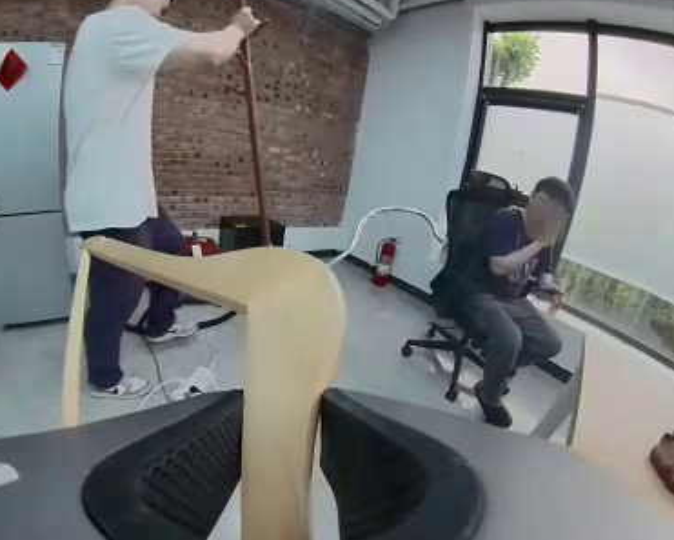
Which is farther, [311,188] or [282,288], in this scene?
[311,188]

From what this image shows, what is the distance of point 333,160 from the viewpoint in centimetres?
274.4

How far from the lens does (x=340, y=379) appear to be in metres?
1.41

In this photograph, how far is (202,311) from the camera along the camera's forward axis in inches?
64.22

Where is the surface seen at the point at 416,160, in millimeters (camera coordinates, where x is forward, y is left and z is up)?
(2418, -753, 983)

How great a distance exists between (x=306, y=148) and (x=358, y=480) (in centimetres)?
269.1

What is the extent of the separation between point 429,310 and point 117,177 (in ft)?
7.82

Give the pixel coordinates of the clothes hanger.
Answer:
(284, 346)

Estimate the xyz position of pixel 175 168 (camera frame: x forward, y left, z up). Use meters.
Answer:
(1.740, 1.192, 0.770)

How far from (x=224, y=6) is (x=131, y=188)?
1931 mm

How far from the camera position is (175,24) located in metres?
1.28

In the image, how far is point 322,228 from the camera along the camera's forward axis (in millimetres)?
2993

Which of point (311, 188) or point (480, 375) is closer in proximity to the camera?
point (480, 375)

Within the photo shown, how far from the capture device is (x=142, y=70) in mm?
494

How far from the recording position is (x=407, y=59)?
2229 millimetres

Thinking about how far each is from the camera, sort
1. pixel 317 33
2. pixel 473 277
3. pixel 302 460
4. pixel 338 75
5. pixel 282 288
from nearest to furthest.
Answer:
pixel 302 460
pixel 282 288
pixel 473 277
pixel 317 33
pixel 338 75

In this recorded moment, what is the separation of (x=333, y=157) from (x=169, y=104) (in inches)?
65.23

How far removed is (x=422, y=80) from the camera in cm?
219.4
